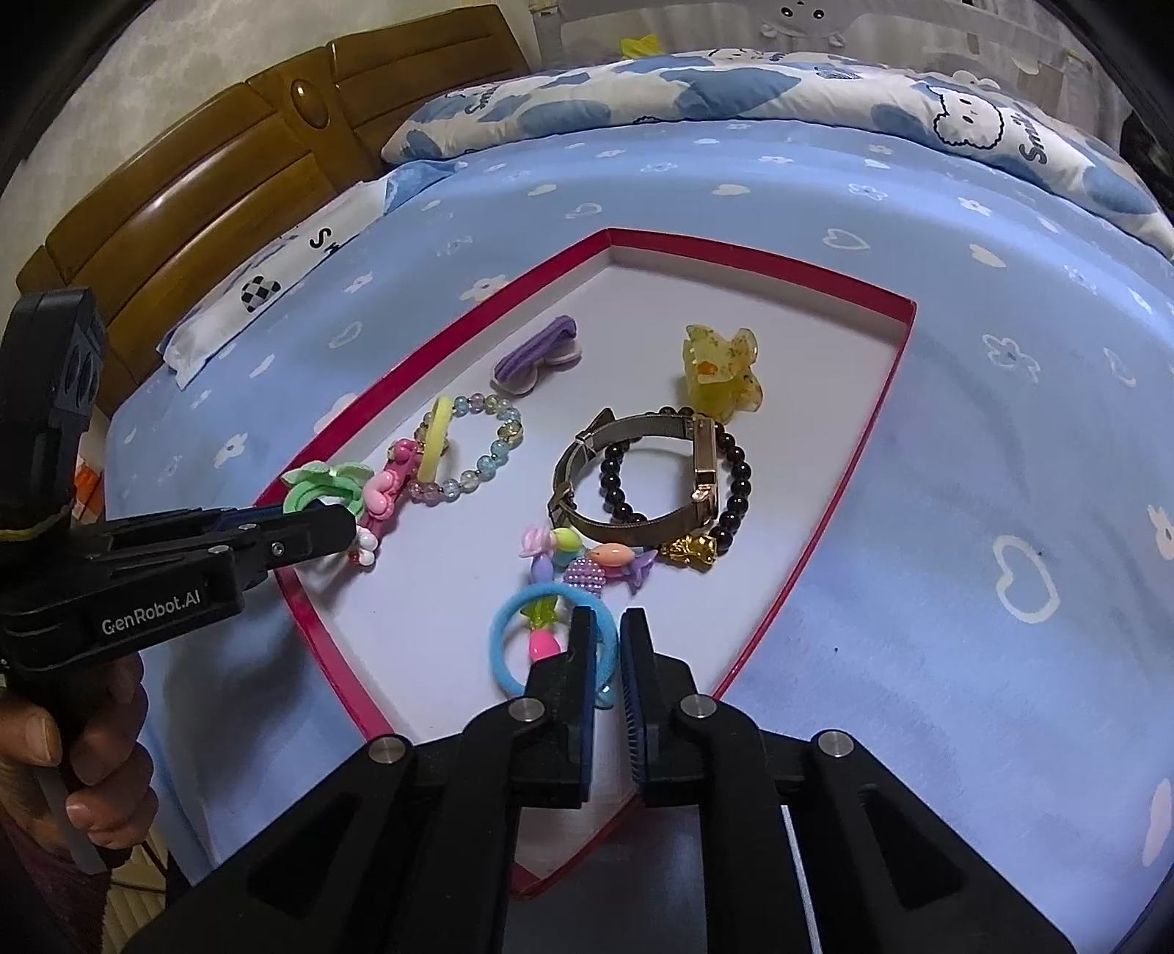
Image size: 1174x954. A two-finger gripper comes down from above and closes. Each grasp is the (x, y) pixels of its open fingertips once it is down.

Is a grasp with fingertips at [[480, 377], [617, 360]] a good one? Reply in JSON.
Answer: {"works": false, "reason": "slips"}

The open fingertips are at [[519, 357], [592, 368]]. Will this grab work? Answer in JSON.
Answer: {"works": true}

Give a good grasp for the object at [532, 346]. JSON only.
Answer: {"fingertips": [[481, 407], [601, 332]]}

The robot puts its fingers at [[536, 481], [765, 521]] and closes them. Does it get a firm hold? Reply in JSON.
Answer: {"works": true}

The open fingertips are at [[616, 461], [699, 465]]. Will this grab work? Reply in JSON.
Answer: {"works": false, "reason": "too_narrow"}

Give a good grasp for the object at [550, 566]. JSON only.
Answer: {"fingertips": [[546, 476], [753, 538]]}

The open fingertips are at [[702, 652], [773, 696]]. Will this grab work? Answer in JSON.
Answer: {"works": false, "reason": "off_balance"}

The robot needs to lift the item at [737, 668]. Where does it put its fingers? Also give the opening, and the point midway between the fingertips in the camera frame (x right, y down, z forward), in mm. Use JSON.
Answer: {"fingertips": [[820, 465], [879, 493]], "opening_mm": 25, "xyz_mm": [92, -9, 145]}

